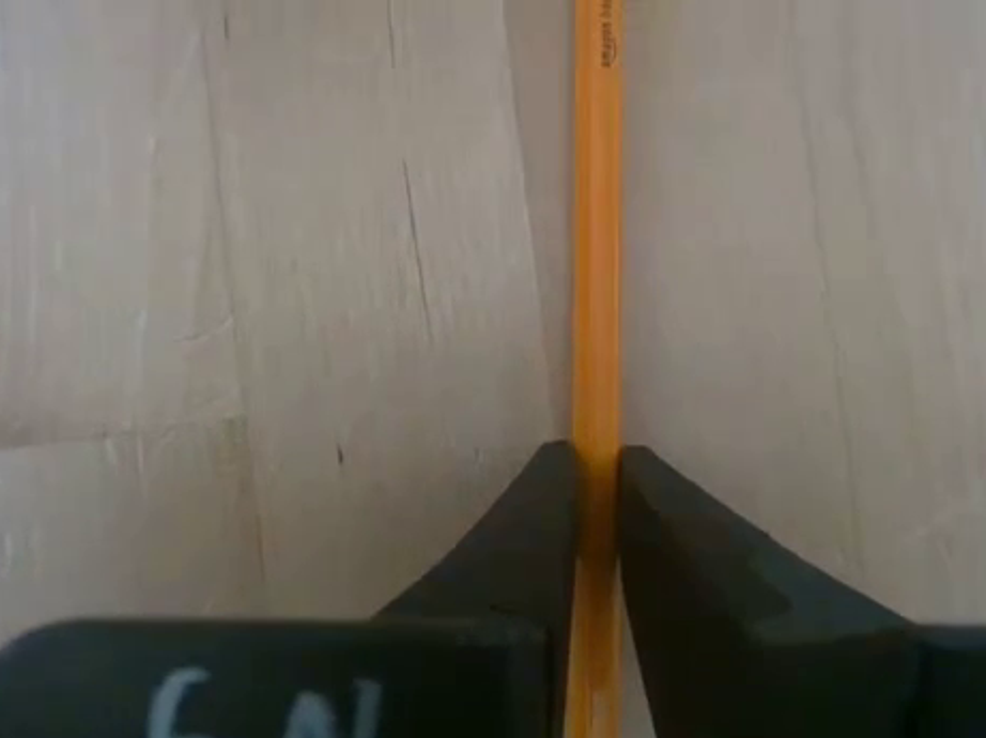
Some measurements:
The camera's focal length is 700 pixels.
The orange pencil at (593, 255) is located 40 millimetres from the end effector's fingertips.
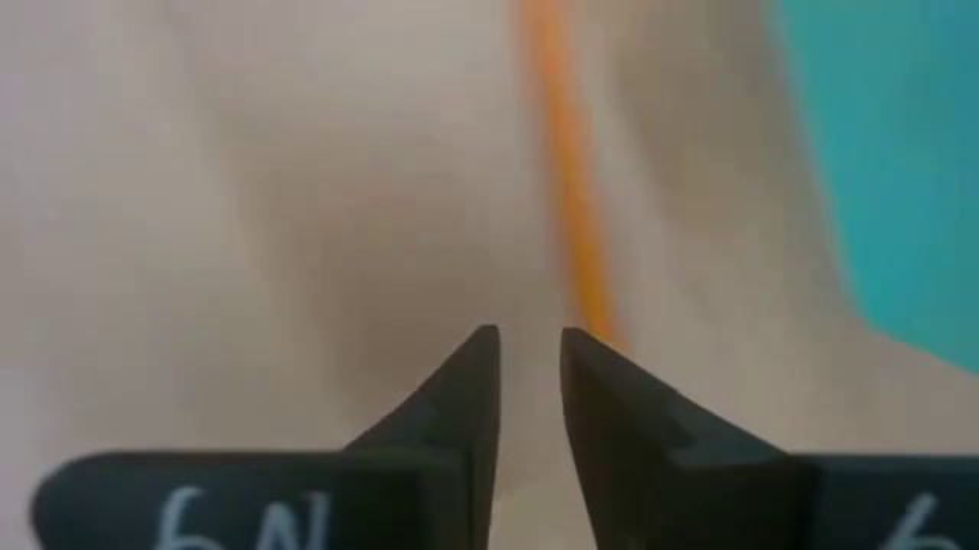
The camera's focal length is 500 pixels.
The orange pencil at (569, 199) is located 44 millimetres from the end effector's fingertips.
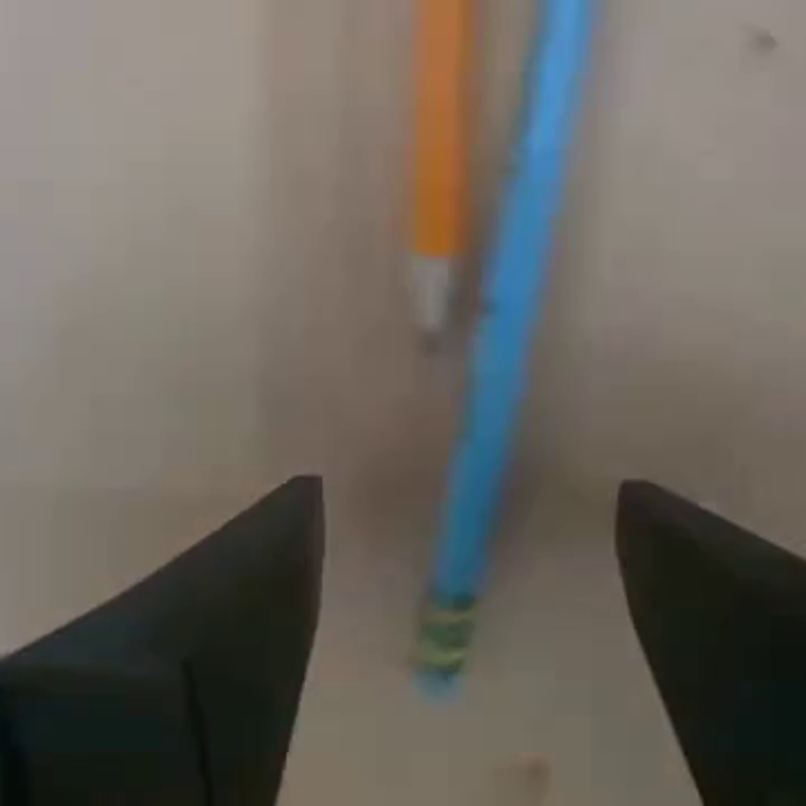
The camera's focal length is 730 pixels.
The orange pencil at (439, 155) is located 53 millimetres from the end effector's fingertips.
